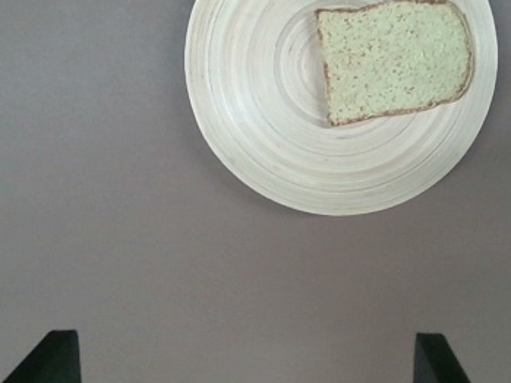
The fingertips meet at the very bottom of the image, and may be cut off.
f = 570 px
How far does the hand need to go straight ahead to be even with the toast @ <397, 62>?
about 40.0 cm
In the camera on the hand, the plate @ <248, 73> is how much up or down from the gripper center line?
up 10.5 cm
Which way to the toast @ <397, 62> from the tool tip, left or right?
right
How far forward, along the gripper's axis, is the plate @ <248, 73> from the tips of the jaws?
about 42.2 cm
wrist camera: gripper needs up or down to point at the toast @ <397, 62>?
up
